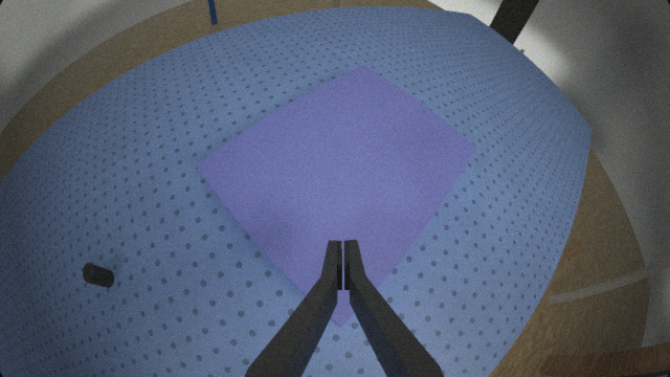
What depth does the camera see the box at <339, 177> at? 20.0cm
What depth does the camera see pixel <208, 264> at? 17.9cm
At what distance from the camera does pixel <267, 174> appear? 19.2cm
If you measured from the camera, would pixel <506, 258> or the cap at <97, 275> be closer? the cap at <97, 275>
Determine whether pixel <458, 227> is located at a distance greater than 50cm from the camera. no
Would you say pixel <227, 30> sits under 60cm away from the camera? yes
